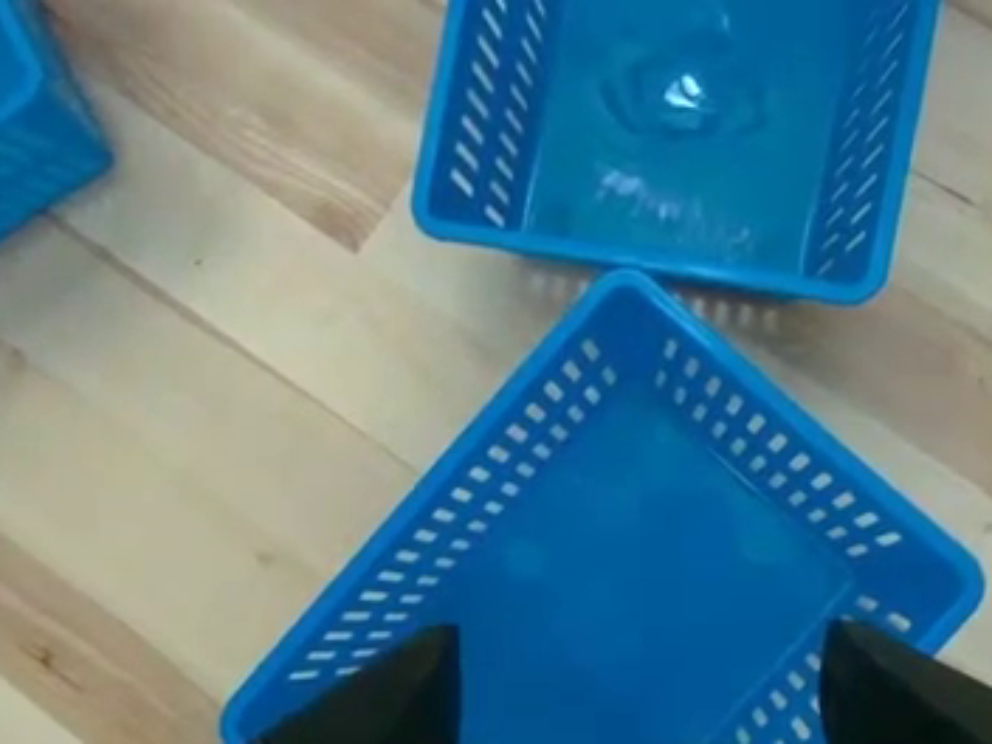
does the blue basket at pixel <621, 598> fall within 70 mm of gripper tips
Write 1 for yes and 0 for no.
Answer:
0
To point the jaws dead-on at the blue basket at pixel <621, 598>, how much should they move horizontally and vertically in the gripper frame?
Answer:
right by 7 mm / down by 66 mm
